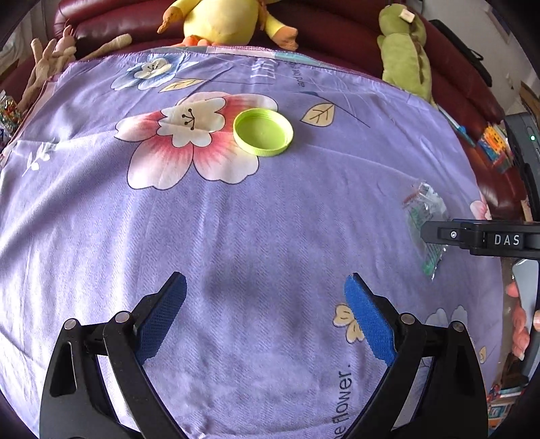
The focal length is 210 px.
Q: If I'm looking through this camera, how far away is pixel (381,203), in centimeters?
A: ~18.3 centimeters
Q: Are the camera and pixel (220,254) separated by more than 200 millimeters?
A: No
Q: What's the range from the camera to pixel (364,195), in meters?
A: ~0.183 meters
